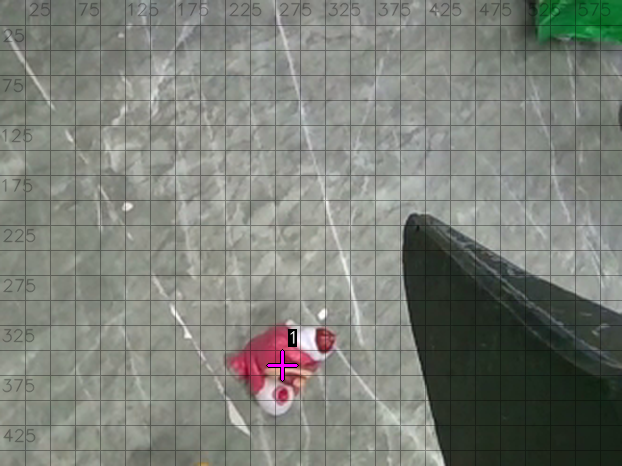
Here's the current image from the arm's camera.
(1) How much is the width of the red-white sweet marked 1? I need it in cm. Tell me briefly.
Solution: The red-white sweet marked 1: about 3.4 cm.
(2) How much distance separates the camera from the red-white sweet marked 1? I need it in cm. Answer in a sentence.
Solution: Its depth is about 39.9 cm.
